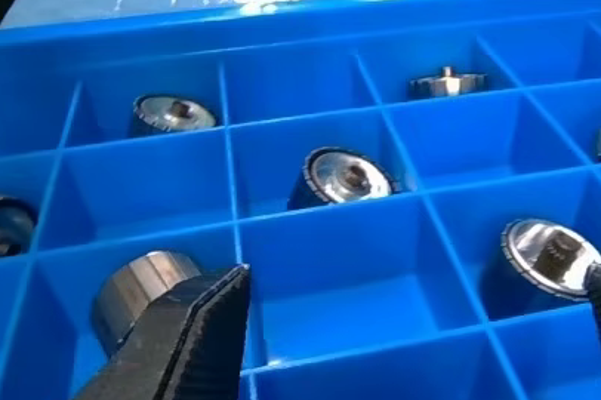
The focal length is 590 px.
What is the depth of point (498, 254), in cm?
17.1
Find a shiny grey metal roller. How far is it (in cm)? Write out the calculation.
Pixel: (159, 271)
Endpoints: (95, 329), (178, 253)
Size in pixels = √((178 − 95)² + (329 − 253)²) = 113 px
Actual size ≈ 2.8 cm
Distance from the camera = focal length × actual size ÷ size in pixels = 590 × 2.8 ÷ 113 = 14.6 cm
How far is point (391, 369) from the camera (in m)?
0.135
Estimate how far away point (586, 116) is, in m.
0.220
